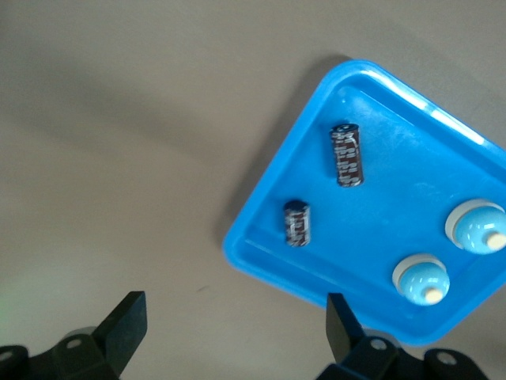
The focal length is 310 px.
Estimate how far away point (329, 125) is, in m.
0.324
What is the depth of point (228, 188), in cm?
35.7
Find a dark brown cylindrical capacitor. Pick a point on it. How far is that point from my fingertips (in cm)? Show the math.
Where the fingertips would meet: at (236, 309), depth: about 16.4 cm
Dark brown cylindrical capacitor: at (343, 134), depth: about 30.1 cm
Forward = object depth - fingertip depth = 30.1 - 16.4 = 13.7 cm
Right of the fingertips: about 9.7 cm
Down from the fingertips: about -12.0 cm
Straight-line distance = sqrt(forward^2 + right^2 + down^2) = sqrt(13.7^2 + 9.7^2 + (-12.0)^2) = 20.6 cm
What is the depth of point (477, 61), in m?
0.298
